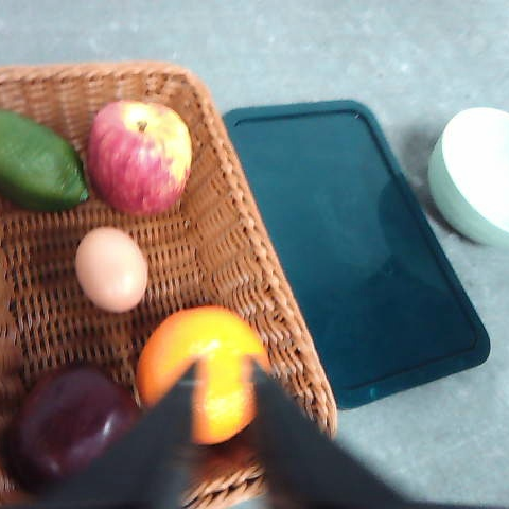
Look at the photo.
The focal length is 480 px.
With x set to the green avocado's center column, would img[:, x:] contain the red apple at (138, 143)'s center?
Yes
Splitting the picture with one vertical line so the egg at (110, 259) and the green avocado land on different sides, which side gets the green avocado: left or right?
Left
